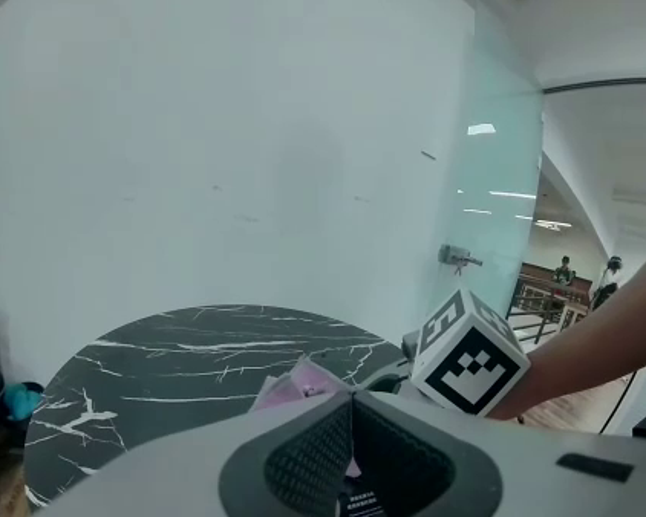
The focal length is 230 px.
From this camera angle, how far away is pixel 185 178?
2.123 ft

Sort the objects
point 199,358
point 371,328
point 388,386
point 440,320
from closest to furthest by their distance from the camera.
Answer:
point 440,320
point 388,386
point 199,358
point 371,328

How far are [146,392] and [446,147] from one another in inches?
49.81

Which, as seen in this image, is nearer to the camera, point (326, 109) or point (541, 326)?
point (326, 109)

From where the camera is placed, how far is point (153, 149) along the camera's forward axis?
0.601 metres

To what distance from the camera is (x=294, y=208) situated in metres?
0.767

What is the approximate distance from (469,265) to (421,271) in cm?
22.0

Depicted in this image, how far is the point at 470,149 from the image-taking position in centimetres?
95.1

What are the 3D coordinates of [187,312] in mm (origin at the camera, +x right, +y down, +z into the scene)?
(-385, 146, 605)

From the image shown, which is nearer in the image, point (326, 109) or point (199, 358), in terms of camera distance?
point (199, 358)

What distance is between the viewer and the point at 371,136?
2.651 feet

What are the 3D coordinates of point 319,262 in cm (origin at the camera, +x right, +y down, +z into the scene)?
(-1.4, 1.3, 81.8)

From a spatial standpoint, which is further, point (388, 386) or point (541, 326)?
point (541, 326)

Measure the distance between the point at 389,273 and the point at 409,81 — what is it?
0.816 metres

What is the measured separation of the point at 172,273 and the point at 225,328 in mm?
275

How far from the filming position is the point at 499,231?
109.1 centimetres

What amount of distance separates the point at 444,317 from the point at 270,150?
72.5cm

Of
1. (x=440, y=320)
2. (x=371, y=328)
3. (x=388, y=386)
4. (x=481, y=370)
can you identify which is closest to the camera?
(x=481, y=370)

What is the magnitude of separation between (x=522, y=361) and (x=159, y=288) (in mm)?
850

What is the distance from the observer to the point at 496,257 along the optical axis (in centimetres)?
111.5

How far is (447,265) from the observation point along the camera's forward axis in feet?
2.721

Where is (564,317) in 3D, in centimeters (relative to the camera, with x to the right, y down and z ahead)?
(372.1, 83.3, 240.8)

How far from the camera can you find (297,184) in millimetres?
758
